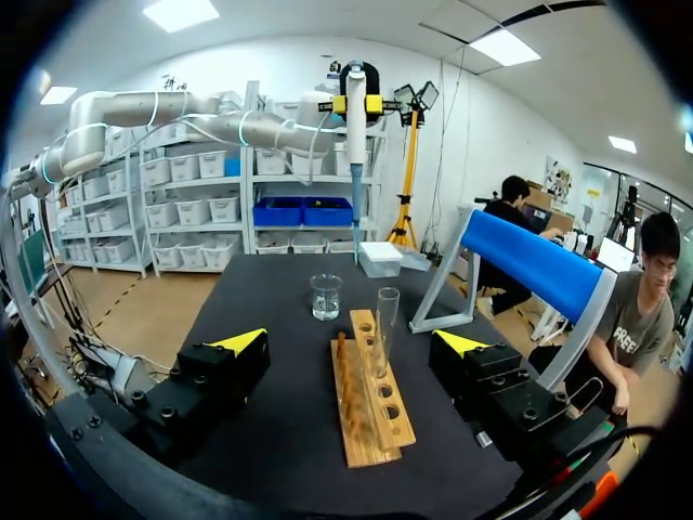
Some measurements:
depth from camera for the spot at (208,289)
1760 mm
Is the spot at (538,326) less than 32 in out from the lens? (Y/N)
N
